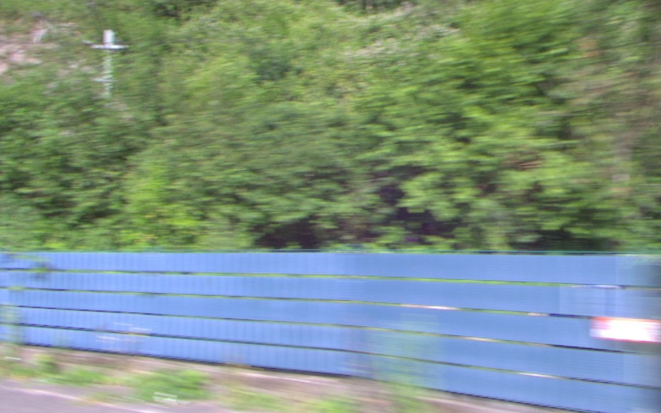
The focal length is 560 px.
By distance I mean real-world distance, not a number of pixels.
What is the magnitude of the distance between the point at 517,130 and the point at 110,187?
9.26 m

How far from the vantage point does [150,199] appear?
11385 millimetres

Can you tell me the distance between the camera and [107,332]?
6552mm

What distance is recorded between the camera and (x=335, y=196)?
12.5 meters

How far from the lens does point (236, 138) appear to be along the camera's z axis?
12.3 meters

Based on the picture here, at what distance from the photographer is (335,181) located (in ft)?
44.1

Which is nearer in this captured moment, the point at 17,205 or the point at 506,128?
the point at 506,128

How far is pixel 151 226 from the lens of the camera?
11.9m

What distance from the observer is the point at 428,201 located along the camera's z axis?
10.4 meters

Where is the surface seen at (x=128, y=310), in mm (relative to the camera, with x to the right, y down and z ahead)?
(-2033, 1026, 5848)

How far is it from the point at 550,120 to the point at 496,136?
1281 mm

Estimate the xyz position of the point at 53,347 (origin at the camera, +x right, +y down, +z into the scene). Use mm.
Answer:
(-3041, 1506, 6413)

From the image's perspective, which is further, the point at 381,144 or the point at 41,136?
the point at 41,136

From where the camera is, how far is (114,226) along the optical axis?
42.1ft

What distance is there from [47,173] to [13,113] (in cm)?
167

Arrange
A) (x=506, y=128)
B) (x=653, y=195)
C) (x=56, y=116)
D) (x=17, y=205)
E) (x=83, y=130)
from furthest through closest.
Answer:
1. (x=56, y=116)
2. (x=83, y=130)
3. (x=17, y=205)
4. (x=653, y=195)
5. (x=506, y=128)

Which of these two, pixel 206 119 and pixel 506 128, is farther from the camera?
pixel 206 119

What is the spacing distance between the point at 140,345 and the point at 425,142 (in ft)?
21.9

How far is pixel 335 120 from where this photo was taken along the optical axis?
12557 millimetres

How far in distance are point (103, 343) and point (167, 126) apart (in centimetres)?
850

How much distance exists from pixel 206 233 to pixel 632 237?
894cm

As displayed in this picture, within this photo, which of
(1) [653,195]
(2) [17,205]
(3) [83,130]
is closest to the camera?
(1) [653,195]

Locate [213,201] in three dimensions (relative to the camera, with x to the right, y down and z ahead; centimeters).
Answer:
(-261, -11, 1302)
